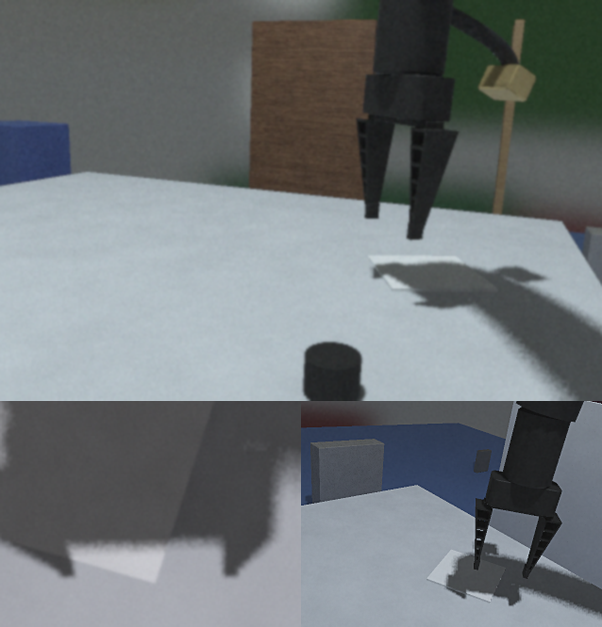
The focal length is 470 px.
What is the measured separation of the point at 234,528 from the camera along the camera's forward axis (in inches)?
7.34

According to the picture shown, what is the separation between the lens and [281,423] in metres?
0.173

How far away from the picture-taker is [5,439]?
18.0 cm

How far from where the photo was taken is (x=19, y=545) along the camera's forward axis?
7.74 inches

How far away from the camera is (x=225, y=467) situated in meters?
0.179

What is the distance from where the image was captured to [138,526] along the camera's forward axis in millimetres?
186

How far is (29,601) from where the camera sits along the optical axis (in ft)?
0.671

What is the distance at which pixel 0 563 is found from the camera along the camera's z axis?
20.0cm
